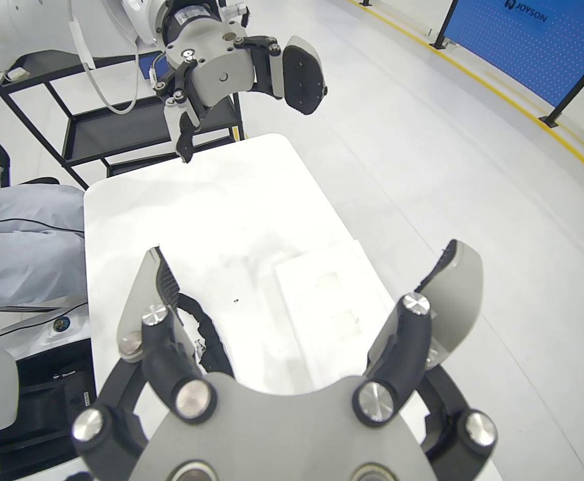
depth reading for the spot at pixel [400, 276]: 1205 millimetres
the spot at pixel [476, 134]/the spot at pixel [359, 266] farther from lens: the spot at pixel [476, 134]
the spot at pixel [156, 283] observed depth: 98 millimetres
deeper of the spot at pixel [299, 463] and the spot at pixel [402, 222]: the spot at pixel [402, 222]
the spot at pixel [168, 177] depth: 666 millimetres
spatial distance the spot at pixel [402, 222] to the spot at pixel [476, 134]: 1142 millimetres
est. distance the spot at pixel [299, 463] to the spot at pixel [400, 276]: 1279 millimetres
